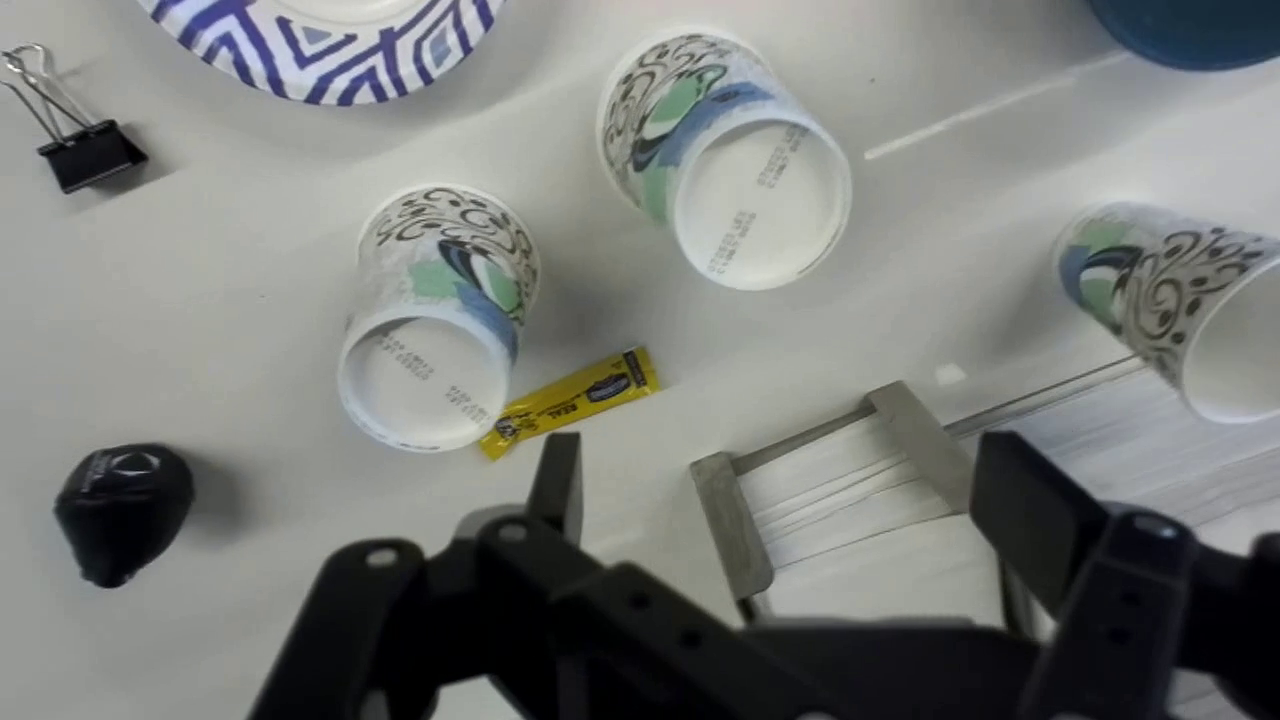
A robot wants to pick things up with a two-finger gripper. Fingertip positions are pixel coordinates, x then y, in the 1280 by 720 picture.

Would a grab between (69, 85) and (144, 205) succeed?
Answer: Yes

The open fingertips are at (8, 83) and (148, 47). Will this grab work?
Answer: No

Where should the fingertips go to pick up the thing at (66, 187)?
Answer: [[60, 98], [128, 198]]

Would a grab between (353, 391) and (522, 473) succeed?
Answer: No

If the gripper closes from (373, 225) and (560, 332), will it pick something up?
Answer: No

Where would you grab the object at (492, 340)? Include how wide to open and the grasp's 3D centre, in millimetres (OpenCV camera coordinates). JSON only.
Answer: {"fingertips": [[324, 307], [538, 351]], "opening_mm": 83, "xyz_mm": [-83, -14, 291]}

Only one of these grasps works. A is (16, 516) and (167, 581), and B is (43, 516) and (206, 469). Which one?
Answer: B

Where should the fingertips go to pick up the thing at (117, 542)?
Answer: [[44, 470], [202, 534]]

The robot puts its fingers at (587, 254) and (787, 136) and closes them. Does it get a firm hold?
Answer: No

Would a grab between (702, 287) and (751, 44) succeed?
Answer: Yes

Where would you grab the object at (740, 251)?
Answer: [[644, 247], [817, 84]]

